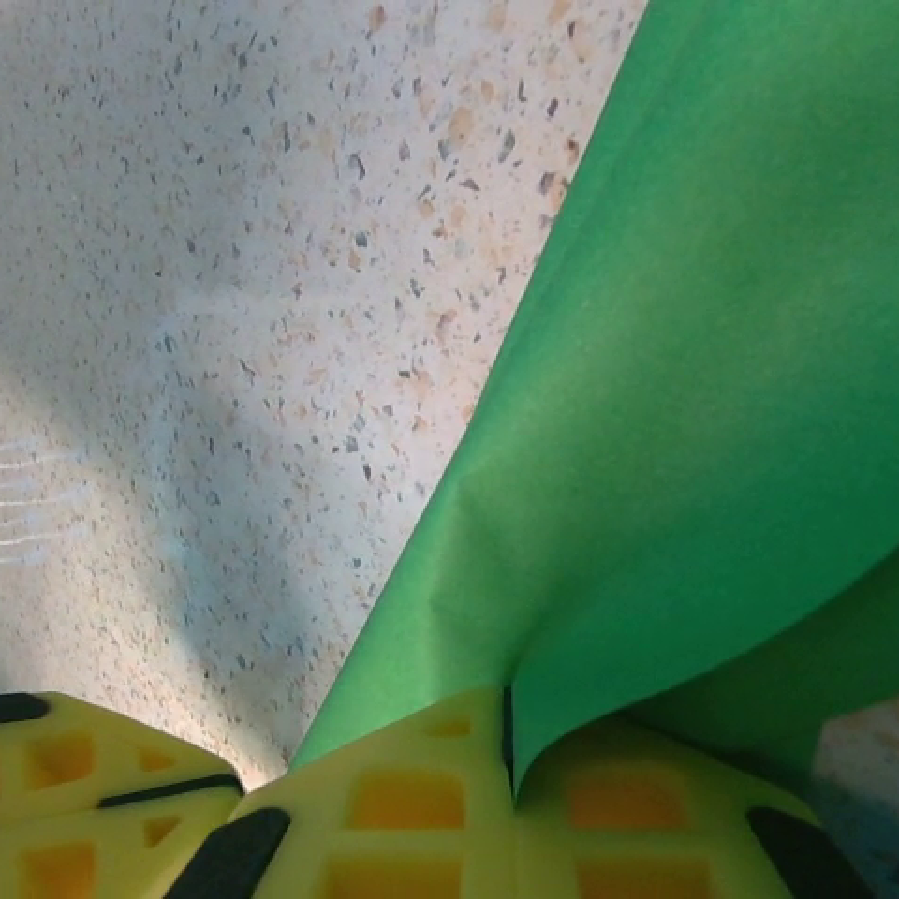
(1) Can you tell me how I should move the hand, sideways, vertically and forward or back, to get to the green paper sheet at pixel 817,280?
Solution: right by 2.3 centimetres, then up by 5.9 centimetres, then back by 1.1 centimetres
